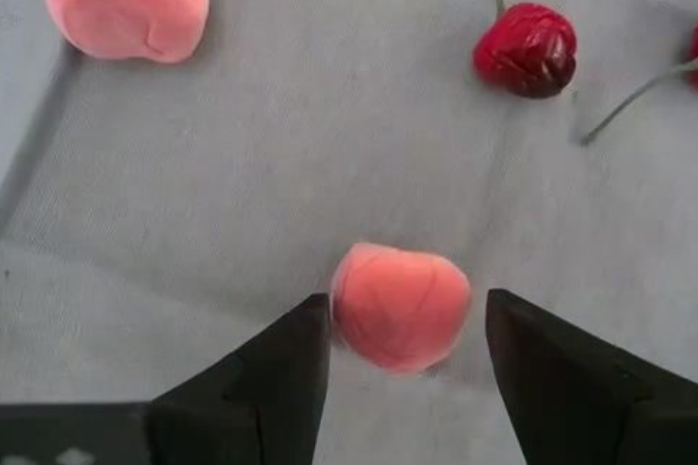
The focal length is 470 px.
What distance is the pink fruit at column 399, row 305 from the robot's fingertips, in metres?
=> Around 0.005 metres to the pink fruit at column 399, row 305.
